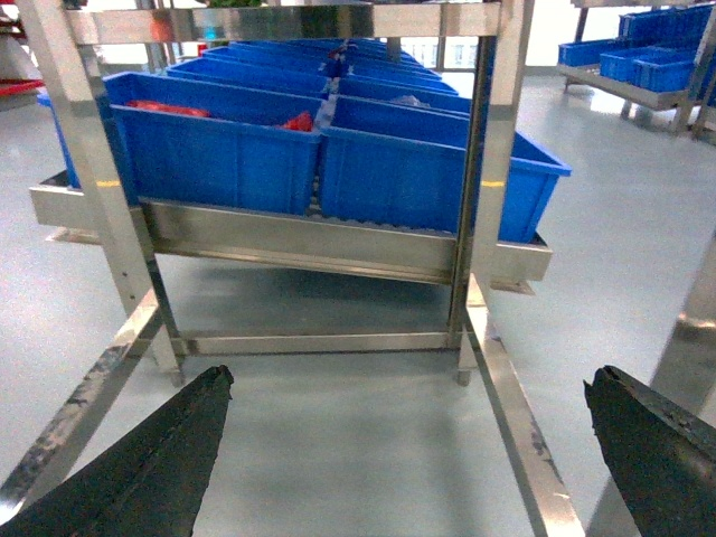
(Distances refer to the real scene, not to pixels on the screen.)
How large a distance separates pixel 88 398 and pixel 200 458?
63.0cm

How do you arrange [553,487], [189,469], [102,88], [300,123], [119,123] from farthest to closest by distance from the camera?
[300,123]
[119,123]
[102,88]
[553,487]
[189,469]

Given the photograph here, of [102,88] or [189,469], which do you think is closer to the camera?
[189,469]

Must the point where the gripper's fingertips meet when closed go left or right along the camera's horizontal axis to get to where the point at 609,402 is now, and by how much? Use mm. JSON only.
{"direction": "right", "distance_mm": 40}

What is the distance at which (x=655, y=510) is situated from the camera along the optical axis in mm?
79

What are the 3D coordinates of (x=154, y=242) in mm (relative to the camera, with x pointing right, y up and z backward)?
(-401, 67, -852)

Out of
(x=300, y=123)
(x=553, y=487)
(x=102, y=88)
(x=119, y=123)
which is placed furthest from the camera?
(x=300, y=123)

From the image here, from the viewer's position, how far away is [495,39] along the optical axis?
58.4 cm

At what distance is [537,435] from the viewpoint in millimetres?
547

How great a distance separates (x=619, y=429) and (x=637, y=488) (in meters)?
0.011

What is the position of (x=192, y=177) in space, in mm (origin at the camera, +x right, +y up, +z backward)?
(-320, 186, -831)

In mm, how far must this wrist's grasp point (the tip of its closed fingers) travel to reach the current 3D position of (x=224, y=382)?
41

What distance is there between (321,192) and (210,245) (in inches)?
9.25

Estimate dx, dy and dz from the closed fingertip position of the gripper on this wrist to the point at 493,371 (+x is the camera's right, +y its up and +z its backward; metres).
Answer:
(0.177, -0.114, -0.544)

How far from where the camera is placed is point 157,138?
0.789m

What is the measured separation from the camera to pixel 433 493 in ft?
2.299

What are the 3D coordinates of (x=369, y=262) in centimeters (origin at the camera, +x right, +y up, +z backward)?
(0.9, 2.9, -88.1)

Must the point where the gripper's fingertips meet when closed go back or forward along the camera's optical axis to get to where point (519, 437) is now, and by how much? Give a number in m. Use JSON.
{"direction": "forward", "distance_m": 0.441}

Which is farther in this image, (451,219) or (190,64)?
(190,64)

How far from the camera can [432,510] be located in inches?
26.67

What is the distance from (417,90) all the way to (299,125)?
63.6 centimetres

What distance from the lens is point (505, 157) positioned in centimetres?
65.6

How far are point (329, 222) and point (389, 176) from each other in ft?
0.470

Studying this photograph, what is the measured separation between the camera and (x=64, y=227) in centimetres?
83.7

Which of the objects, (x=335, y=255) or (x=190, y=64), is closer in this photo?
(x=335, y=255)

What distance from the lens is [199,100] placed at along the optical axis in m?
1.067

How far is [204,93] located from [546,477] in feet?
3.436
